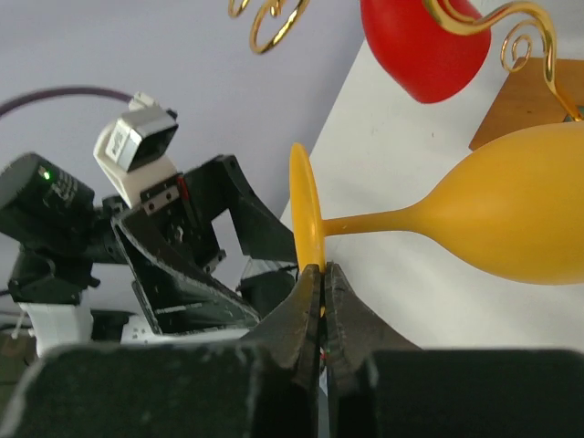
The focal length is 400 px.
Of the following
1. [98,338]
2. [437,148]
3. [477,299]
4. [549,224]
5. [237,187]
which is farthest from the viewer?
[98,338]

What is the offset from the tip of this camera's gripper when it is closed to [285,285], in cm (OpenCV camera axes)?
(-2.0, 7.0, 38.7)

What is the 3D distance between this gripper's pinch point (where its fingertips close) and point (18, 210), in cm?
26.6

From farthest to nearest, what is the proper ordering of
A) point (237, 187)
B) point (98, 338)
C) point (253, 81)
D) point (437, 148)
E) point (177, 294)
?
point (253, 81)
point (98, 338)
point (437, 148)
point (237, 187)
point (177, 294)

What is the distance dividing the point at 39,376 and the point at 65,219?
1.094 ft

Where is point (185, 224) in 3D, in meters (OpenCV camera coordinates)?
(-0.089, 0.005, 0.344)

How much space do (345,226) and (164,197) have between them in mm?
206

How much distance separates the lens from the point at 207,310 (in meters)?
0.292

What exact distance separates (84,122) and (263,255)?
0.467m

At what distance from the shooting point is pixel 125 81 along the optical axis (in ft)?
2.194

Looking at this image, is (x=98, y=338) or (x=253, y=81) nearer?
(x=98, y=338)

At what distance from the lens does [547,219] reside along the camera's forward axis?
0.126 metres

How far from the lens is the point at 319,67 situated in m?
0.772

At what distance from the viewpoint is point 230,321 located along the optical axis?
11.39 inches

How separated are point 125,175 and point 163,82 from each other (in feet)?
1.461

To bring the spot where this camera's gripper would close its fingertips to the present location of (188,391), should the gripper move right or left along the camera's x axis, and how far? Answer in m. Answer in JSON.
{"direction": "left", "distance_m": 0.020}

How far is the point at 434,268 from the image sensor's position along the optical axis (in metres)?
0.473

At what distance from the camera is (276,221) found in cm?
36.2

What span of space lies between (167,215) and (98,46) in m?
0.454

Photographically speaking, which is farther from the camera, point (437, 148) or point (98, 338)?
point (98, 338)

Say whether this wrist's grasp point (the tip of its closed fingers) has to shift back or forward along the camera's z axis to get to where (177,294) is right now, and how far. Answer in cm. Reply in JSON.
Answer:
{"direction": "forward", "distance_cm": 14.4}

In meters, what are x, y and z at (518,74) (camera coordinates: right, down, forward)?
(0.263, -0.168, 0.433)

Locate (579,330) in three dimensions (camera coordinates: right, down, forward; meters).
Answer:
(0.256, 0.100, 0.325)

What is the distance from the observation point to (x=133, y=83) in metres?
0.673

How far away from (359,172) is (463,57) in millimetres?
361

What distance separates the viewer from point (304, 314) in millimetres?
94

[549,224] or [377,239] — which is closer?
[549,224]
